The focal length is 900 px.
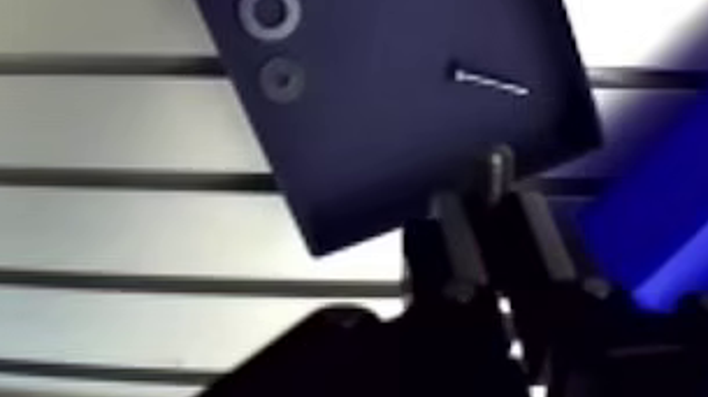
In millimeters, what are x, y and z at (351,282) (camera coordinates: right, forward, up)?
(-1, 395, -37)

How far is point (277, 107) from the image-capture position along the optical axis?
1.150 feet

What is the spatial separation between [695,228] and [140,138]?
222 millimetres

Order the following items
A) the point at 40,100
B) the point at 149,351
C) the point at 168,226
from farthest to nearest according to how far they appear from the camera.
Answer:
the point at 149,351 → the point at 168,226 → the point at 40,100

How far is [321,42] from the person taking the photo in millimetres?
342

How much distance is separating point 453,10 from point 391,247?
107 millimetres

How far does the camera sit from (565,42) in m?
0.334

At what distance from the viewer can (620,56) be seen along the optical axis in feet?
1.173

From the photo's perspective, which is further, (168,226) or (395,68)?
(168,226)

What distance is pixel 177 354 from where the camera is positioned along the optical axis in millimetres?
402

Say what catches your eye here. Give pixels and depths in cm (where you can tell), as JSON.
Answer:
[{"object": "small dark bolt", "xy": [500, 170]}, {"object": "thin pin", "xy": [493, 82], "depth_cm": 34.9}, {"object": "ring washer", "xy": [272, 10]}]

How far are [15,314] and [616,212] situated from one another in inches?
10.70

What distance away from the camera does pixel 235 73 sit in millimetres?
333

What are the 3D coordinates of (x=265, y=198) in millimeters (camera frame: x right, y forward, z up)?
(-37, 375, 0)

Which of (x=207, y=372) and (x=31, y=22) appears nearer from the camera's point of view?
(x=31, y=22)

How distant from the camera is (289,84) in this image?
348 millimetres

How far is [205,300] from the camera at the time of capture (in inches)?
15.44

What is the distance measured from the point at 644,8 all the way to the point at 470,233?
23.0cm
